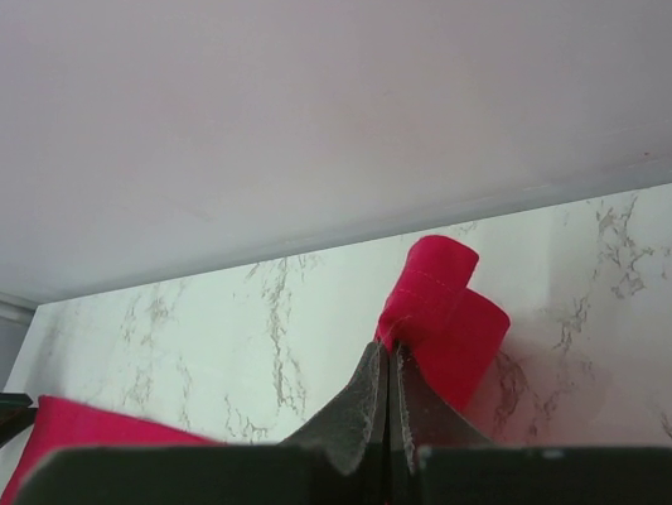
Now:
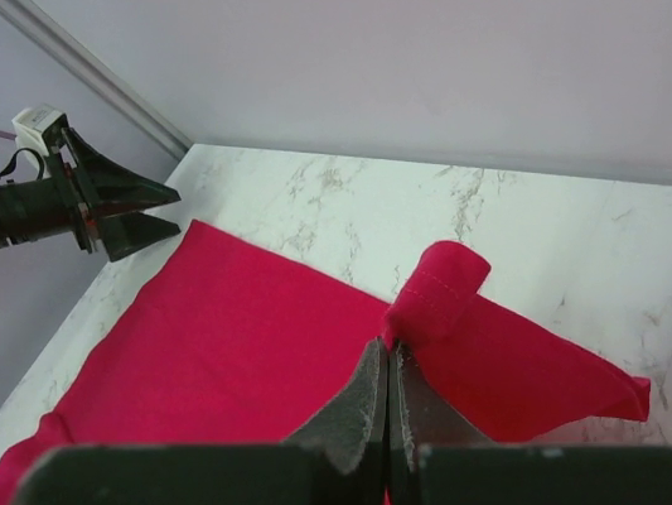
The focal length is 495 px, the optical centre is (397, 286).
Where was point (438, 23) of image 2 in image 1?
[139, 143]
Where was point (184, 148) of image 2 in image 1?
[31, 312]
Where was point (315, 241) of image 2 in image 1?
[152, 387]
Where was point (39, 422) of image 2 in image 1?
out of view
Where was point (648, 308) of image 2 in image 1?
hidden
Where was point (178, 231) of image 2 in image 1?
[30, 413]
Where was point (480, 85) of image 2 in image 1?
[225, 185]
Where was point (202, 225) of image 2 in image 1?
[50, 399]
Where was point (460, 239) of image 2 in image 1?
[278, 345]
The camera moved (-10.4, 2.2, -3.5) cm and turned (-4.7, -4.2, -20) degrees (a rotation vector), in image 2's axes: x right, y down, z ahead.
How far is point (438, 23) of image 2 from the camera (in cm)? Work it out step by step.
Same point in image 1: (139, 143)
Lens distortion: small
With the camera's turn undone = (139, 143) rotated by (4.7, 4.2, 20) degrees = (246, 29)
Disparity in x = 246 - 438 = -192 px
Pixels from centre = 246 - 397 = -151 px
Depth = (focal length * move right - pixels from centre * move ahead) / disparity = (495 * (-10.4) - (-151) * (-3.5)) / (-192) = (-5148 - 528.5) / (-192) = -5676.5 / (-192) = 29.6 cm
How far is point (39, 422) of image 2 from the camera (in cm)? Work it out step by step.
Same point in image 1: out of view, so can't triangulate
Depth by eye: about 50.7 cm
